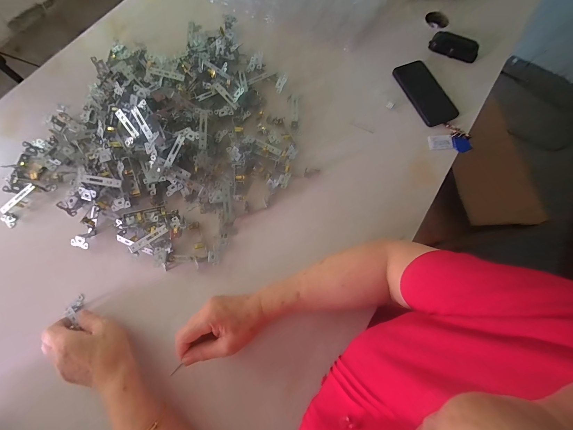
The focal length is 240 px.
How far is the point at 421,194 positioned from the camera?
1.617 feet

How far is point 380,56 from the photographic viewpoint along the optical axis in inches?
22.57

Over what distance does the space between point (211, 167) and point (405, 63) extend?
20.01 inches

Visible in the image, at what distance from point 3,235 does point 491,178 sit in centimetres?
157.1

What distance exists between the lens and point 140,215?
43.7 centimetres

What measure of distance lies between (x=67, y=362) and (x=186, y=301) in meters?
0.163

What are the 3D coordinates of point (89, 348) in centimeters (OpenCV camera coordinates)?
(-27.4, 18.6, 34.0)

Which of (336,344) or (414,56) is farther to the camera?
(414,56)

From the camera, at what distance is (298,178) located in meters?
0.482

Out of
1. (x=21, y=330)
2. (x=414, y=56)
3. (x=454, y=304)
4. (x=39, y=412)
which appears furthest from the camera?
(x=414, y=56)

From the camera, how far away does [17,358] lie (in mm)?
445

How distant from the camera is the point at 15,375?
43.0cm

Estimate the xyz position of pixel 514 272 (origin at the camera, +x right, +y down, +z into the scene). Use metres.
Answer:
(0.221, 0.055, 0.236)

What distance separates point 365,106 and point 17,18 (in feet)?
8.574

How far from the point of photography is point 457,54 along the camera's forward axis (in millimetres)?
581

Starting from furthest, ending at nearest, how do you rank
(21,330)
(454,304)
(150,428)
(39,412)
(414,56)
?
(414,56)
(21,330)
(39,412)
(150,428)
(454,304)

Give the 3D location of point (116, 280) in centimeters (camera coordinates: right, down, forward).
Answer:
(-31.2, 12.0, 44.8)

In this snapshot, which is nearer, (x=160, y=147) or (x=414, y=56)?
(x=160, y=147)

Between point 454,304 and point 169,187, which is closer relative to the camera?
point 454,304

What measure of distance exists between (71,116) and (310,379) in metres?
0.709

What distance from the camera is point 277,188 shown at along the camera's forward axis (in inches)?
18.39

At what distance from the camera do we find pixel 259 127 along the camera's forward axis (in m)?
0.507

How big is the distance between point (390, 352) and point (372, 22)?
0.647 m
